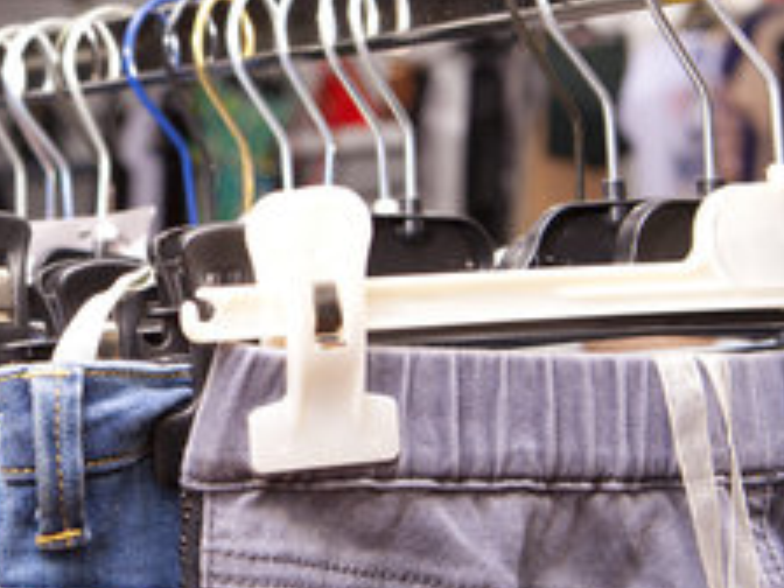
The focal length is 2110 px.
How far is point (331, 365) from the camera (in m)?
0.805
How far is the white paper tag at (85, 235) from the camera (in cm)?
149.4
